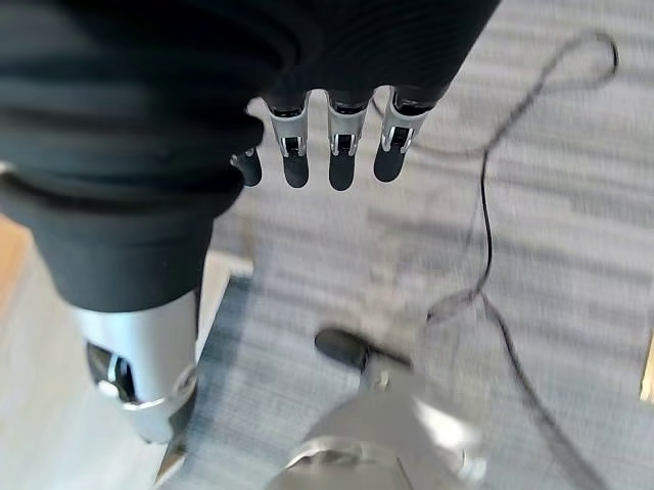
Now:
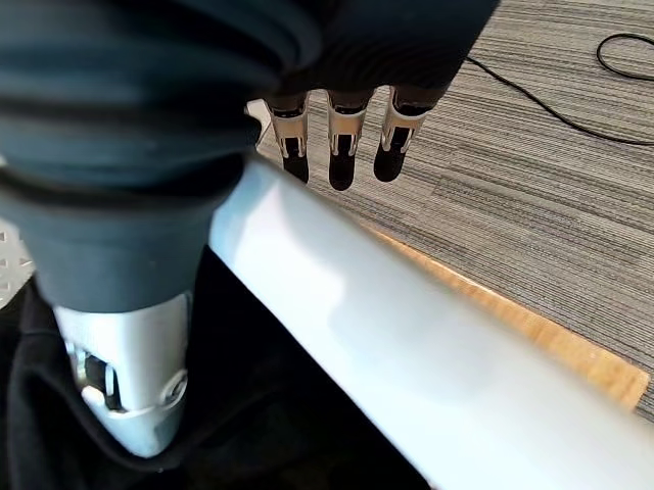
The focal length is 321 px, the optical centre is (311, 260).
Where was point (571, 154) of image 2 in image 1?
hidden
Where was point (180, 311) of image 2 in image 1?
on the gripper
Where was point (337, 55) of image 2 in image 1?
on the gripper
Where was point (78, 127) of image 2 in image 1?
on the gripper
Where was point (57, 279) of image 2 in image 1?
on the gripper
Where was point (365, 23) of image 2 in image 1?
on the gripper
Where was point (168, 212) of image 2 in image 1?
on the gripper
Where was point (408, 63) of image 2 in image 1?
on the gripper
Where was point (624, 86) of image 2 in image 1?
hidden
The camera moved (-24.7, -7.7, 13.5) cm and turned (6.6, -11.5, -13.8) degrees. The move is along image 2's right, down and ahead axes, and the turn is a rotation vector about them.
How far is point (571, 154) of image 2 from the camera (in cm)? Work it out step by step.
In image 1: hidden, so can't triangulate
Estimated depth: about 58.1 cm
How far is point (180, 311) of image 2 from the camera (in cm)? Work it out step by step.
In image 1: it moves with the camera, so can't triangulate
Estimated depth: about 8.6 cm
